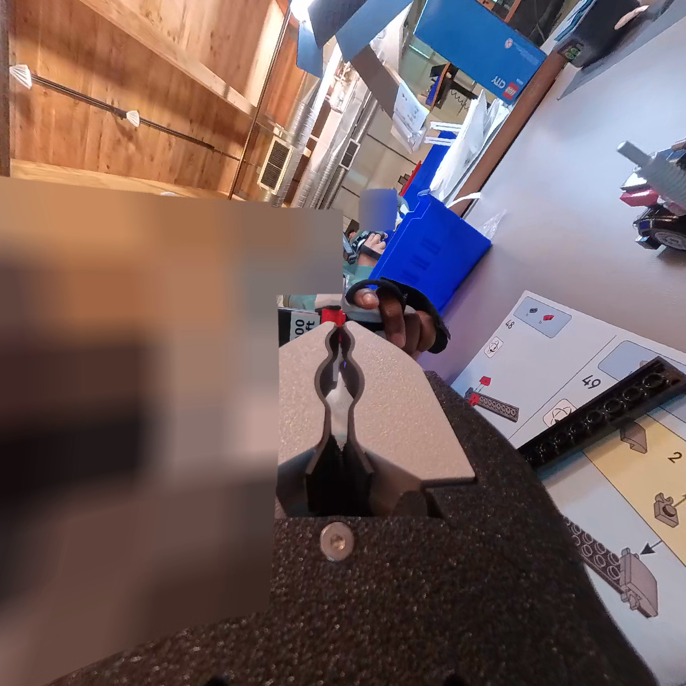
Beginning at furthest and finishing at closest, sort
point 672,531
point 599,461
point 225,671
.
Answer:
point 599,461 → point 672,531 → point 225,671

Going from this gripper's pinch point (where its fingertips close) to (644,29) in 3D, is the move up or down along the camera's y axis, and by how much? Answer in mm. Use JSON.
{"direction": "up", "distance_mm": 307}

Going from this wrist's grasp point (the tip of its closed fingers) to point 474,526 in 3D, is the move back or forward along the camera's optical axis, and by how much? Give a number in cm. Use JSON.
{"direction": "back", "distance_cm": 8.8}

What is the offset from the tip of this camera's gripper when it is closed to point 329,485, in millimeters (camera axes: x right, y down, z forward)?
(-2, 51, -58)

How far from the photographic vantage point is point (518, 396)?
0.181 metres

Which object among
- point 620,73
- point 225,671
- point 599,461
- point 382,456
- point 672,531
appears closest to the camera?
point 225,671

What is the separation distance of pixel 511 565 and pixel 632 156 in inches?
4.93

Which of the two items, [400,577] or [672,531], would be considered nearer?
[400,577]

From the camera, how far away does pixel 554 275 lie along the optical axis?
0.699ft

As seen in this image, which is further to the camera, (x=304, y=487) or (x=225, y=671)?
(x=304, y=487)

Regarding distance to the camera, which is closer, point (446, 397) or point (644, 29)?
point (446, 397)

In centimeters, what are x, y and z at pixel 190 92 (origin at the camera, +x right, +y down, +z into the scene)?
(-165.9, -273.5, 314.0)

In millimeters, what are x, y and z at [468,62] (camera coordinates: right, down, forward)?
(227, -507, 520)

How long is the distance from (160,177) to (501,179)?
4158 mm

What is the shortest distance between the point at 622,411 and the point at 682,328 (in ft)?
0.139

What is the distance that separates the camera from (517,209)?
344mm

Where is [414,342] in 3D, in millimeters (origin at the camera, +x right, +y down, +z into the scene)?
(58, 0, 233)

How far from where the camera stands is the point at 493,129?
21.73 inches

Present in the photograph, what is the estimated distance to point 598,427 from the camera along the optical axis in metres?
0.122

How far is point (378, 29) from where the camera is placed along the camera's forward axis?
72.5cm

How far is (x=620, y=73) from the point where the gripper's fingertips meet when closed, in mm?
407

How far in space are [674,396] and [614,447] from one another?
2.8 centimetres

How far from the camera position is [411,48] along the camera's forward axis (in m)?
4.603

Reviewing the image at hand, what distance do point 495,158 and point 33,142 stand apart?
129.09 inches

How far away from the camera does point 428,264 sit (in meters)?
0.374

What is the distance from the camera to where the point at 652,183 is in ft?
0.311

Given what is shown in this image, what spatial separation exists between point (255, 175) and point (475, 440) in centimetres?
589.5
